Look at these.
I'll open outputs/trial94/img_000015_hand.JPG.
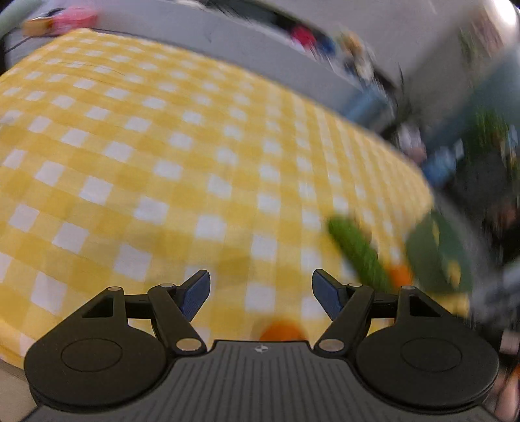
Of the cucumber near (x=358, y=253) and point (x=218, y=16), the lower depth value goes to the cucumber near (x=358, y=253).
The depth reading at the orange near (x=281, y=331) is 7.9 inches.
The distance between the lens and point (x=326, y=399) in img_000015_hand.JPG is 1.6 inches.
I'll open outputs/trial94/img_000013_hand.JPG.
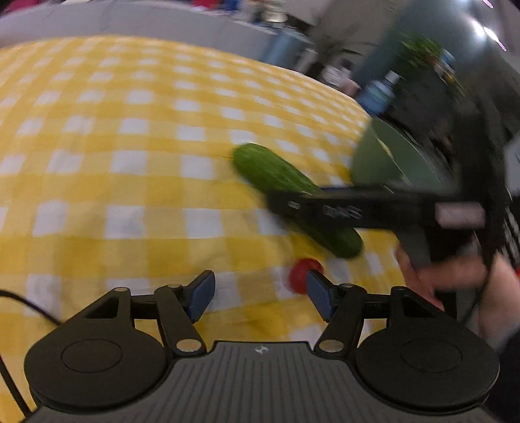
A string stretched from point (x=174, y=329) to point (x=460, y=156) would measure 6.2 inches.
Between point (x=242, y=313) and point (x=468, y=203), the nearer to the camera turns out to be point (x=468, y=203).
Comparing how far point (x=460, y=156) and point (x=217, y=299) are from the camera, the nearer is point (x=460, y=156).
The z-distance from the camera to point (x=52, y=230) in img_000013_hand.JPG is 4.8 inches.
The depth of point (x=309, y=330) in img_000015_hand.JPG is 8.8 inches.
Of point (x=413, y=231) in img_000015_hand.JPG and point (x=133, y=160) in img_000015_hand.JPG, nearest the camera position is point (x=133, y=160) in img_000015_hand.JPG.
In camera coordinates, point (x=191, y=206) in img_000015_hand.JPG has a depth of 9.3 inches.
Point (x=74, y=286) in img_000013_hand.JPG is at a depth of 4.5 inches.
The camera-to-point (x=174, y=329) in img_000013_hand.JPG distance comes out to 2.7 inches.
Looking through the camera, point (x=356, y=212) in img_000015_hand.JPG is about 14.5 inches away.
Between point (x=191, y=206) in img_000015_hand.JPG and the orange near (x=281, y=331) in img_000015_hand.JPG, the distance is 5.8 inches.
